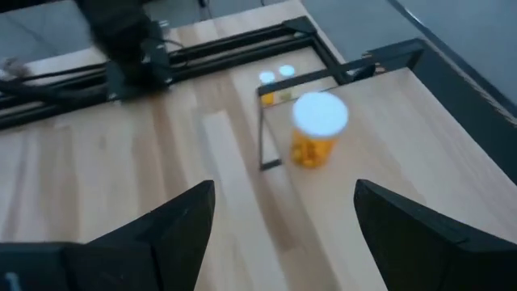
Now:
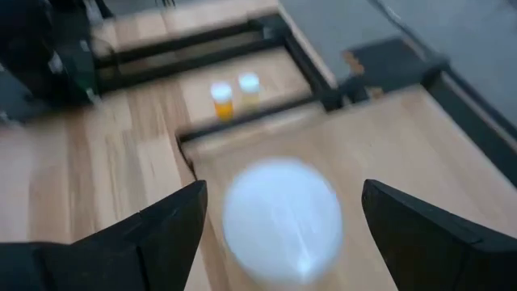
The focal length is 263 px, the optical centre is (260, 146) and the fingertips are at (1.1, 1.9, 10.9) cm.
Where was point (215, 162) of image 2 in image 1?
[267, 114]
